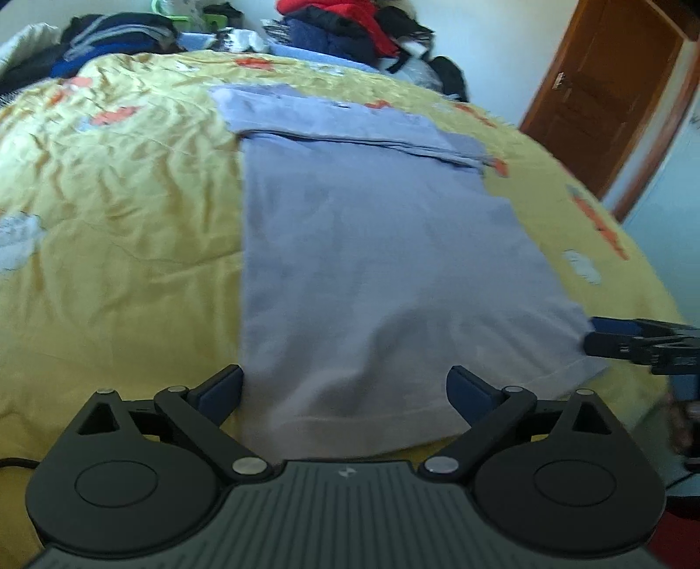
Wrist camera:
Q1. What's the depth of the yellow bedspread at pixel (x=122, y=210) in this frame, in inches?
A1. Depth: 7.7 in.

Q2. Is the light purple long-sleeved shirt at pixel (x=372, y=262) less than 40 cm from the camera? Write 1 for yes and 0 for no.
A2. 1

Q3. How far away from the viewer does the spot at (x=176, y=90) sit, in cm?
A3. 36.6 cm from the camera.

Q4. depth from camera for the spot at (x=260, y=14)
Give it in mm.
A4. 1818 mm or so.

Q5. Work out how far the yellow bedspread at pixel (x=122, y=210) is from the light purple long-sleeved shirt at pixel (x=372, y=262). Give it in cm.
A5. About 18.9 cm apart.

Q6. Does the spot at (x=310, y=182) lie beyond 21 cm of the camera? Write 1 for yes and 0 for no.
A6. 1

